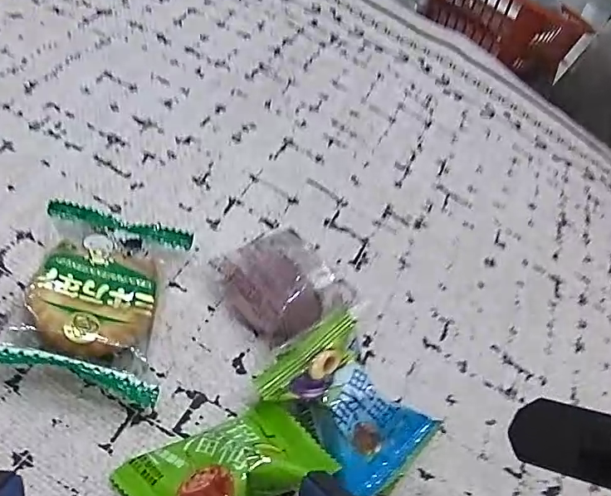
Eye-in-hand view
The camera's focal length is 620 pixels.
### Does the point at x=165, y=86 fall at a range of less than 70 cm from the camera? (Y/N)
Y

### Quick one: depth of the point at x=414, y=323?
27.9 cm

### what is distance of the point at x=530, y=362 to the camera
28.7 cm

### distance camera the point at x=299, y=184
31.6 cm

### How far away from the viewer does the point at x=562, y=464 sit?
14.2 cm

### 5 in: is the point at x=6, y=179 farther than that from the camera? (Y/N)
Y

